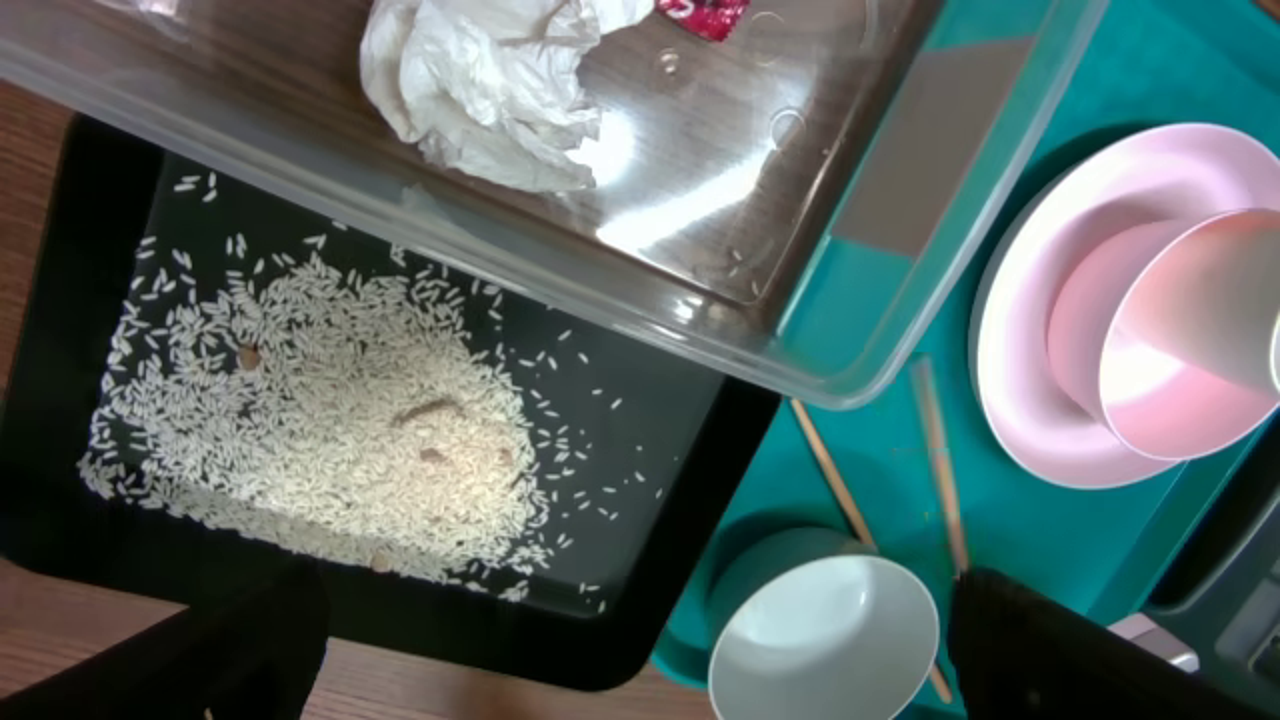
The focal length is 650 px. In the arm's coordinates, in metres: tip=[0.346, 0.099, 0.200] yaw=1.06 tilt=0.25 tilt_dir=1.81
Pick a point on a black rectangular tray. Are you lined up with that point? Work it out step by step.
Black rectangular tray: pixel (83, 539)
Spot straight below the gripper: (555, 310)
Error right in the image ≈ -0.202 m
Error up in the image ≈ -0.093 m
Image right, in the arm's axes = (cos(yaw), sin(yaw)) = (cos(1.06), sin(1.06)) = (0.489, 0.872)
Image up, in the arm's axes = (-sin(yaw), cos(yaw)) = (-0.872, 0.489)
Move = error right × image right + error up × image up = -0.202 × (0.489, 0.872) + (-0.093) × (-0.872, 0.489) = (-0.018, -0.222) m
Target = tip + move = (0.346, 0.099) + (-0.018, -0.222) = (0.328, -0.123) m
Length of the move = √((-0.018)² + (-0.222)²) = 0.223 m
Lined up (within 0.02 m)? 0.223 ≥ 0.02, so no
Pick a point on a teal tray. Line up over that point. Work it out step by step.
Teal tray: pixel (1175, 69)
Spot straight below the gripper: (555, 310)
Error right in the image ≈ 0.298 m
Error up in the image ≈ 0.111 m
Image right, in the arm's axes = (cos(yaw), sin(yaw)) = (cos(1.06), sin(1.06)) = (0.489, 0.872)
Image up, in the arm's axes = (-sin(yaw), cos(yaw)) = (-0.872, 0.489)
Move = error right × image right + error up × image up = 0.298 × (0.489, 0.872) + 0.111 × (-0.872, 0.489) = (0.049, 0.314) m
Target = tip + move = (0.346, 0.099) + (0.049, 0.314) = (0.395, 0.413) m
Length of the move = √(0.049² + 0.314²) = 0.318 m
Already lined up (within 0.02 m)? 0.318 ≥ 0.02, so no
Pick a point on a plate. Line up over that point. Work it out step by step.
Plate: pixel (1185, 171)
Spot straight below the gripper: (555, 310)
Error right in the image ≈ 0.300 m
Error up in the image ≈ 0.065 m
Image right, in the arm's axes = (cos(yaw), sin(yaw)) = (cos(1.06), sin(1.06)) = (0.489, 0.872)
Image up, in the arm's axes = (-sin(yaw), cos(yaw)) = (-0.872, 0.489)
Move = error right × image right + error up × image up = 0.300 × (0.489, 0.872) + 0.065 × (-0.872, 0.489) = (0.090, 0.293) m
Target = tip + move = (0.346, 0.099) + (0.090, 0.293) = (0.436, 0.392) m
Length of the move = √(0.090² + 0.293²) = 0.307 m
Already lined up (within 0.02 m)? 0.307 ≥ 0.02, so no
